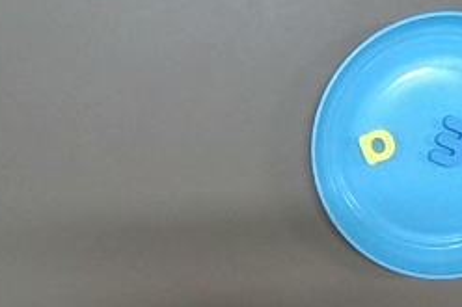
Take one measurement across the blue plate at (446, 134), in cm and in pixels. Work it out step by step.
Actual span ≈ 19.8 cm
Edge pixels: (445, 12), (445, 278)
Span in the image = 278 - 12 = 266 px
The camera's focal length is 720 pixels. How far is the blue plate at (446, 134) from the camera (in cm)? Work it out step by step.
Distance = focal length · actual span / span in the image = 720 · 19.8 / 266 = 53.6 cm
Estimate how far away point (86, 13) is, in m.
0.533
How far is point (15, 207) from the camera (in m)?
0.554
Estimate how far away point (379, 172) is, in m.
0.545
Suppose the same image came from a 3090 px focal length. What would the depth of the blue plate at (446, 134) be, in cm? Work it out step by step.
Distance = focal length · actual span / span in the image = 3090 · 19.8 / 266 = 230.0 cm
